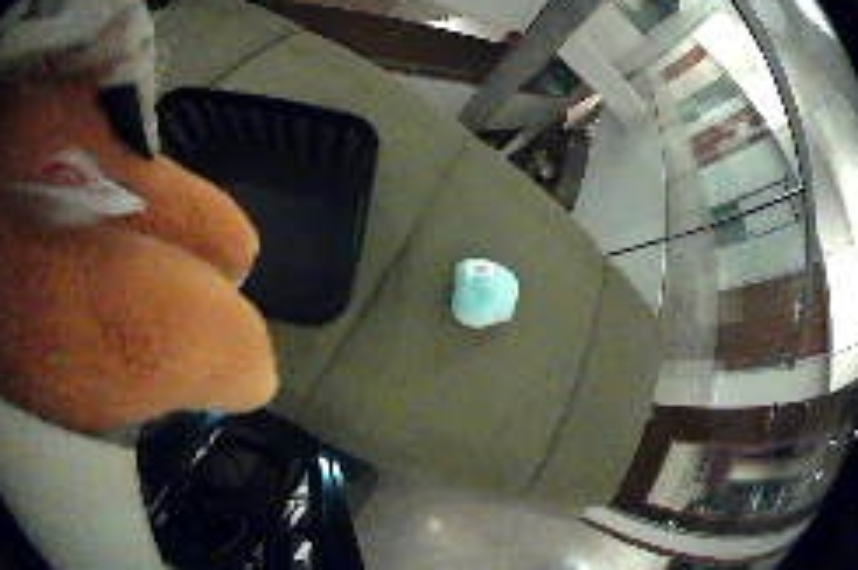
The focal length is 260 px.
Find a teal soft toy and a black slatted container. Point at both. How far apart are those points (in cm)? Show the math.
Teal soft toy: at (485, 288), depth ≈ 41.0 cm
Black slatted container: at (295, 162), depth ≈ 44.5 cm
Difference in the image plane ≈ 40.2 cm
Depth difference = 44.5 − 41.0 = 3.5 cm
Distance = √(difference in the image plane² + depth difference²) = √(40.2² + 3.5²) = 40.4 cm
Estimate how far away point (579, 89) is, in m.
4.211
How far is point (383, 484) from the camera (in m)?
0.733
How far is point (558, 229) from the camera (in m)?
0.656
